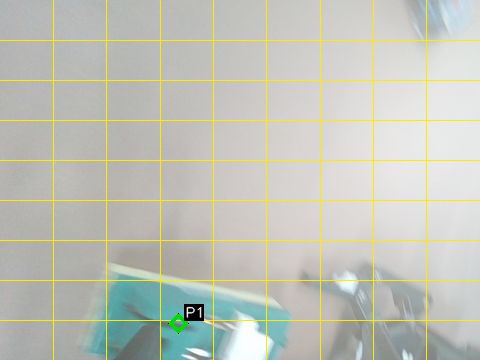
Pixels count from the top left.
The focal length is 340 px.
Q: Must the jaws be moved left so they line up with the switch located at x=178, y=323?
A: Yes.
